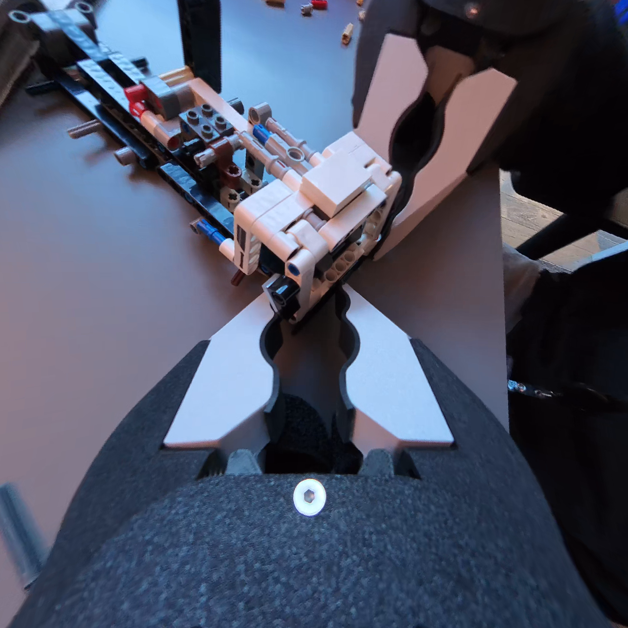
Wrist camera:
the lego model at <340, 193> → the table at <85, 271> length: 13.0 cm
3D dist pixel <452, 92> to pixel <228, 211>: 12.2 cm
point-to-point distance pixel <148, 104>–pixel <414, 203>: 13.8 cm
the table at <85, 271> depth estimate: 13.0 cm
depth to the lego model at <340, 193>: 9.3 cm
pixel <414, 203> depth: 14.4 cm
distance pixel <239, 289> to pixel <347, 83>: 20.1 cm
closer to viewer pixel <228, 211> vs pixel <611, 165>: pixel <228, 211>
